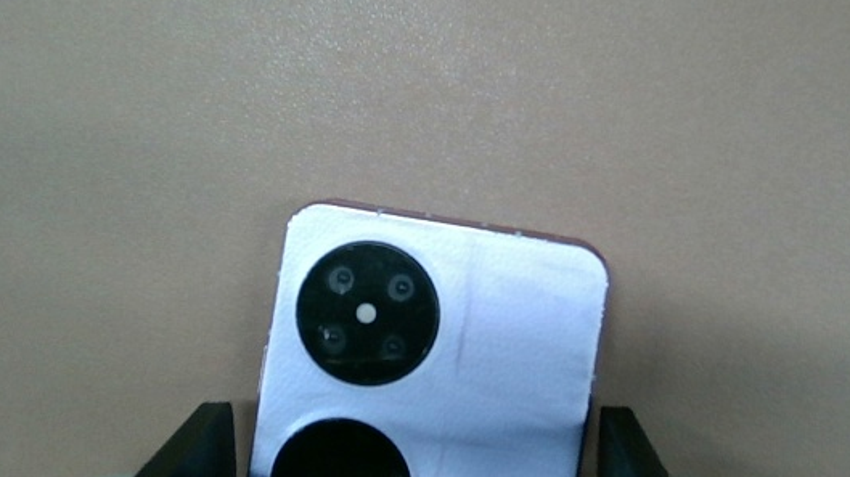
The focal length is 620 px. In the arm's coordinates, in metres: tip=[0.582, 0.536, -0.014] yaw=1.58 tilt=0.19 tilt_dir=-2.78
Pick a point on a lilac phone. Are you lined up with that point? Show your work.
Lilac phone: pixel (460, 339)
Where the gripper would land: (422, 423)
Error right in the image: about 0.012 m
Error up in the image: about 0.026 m
Image right, in the arm's axes = (cos(yaw), sin(yaw)) = (cos(1.58), sin(1.58)) = (-0.009, 1.000)
Image up, in the arm's axes = (-sin(yaw), cos(yaw)) = (-1.000, -0.009)
Move = error right * image right + error up * image up = 0.012 * (-0.009, 1.000) + 0.026 * (-1.000, -0.009) = (-0.026, 0.012) m
Target = tip + move = (0.582, 0.536) + (-0.026, 0.012) = (0.556, 0.548) m
Distance to move = sqrt((-0.026)^2 + 0.012^2) = 0.029 m
Lined up (within 0.02 m)? 0.029 >= 0.02, so no
